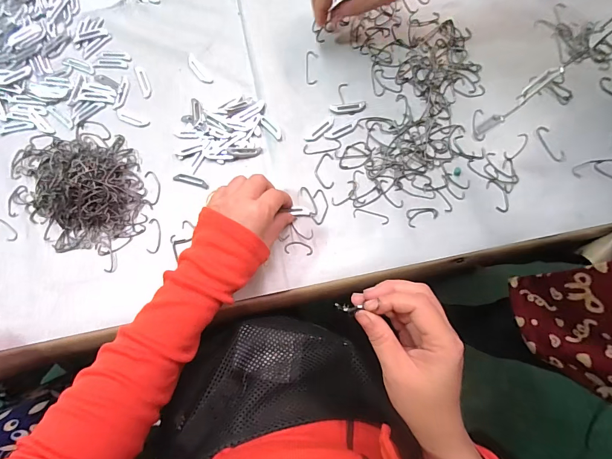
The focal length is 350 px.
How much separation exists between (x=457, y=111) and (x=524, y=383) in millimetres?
1087

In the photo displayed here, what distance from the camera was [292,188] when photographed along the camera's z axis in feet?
1.28

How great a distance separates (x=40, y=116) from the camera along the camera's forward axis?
38.6 centimetres

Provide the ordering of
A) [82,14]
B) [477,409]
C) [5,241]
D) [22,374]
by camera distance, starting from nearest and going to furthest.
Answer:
[5,241] → [82,14] → [22,374] → [477,409]

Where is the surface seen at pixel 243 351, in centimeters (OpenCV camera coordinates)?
(-6.7, 13.0, 36.5)

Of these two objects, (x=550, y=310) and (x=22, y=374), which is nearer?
(x=550, y=310)

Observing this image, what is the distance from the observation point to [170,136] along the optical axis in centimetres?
39.2

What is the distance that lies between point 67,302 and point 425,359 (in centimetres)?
36.4

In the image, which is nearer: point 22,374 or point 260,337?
point 260,337

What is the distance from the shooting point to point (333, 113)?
0.41 metres

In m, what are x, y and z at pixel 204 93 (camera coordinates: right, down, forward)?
(-0.120, -0.159, 0.400)

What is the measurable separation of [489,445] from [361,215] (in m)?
1.13

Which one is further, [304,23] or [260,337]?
[304,23]

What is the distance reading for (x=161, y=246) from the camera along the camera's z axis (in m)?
0.38

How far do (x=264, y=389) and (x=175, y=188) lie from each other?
0.771ft

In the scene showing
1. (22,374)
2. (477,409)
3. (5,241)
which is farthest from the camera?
(477,409)

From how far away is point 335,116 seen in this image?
1.331ft

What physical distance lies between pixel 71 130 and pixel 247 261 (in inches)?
10.74

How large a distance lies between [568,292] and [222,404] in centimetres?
35.7

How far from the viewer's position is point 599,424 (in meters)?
1.19

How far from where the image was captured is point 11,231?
368 millimetres

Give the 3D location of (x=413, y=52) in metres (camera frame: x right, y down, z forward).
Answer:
(0.126, -0.209, 0.420)

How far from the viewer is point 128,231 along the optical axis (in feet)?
1.23
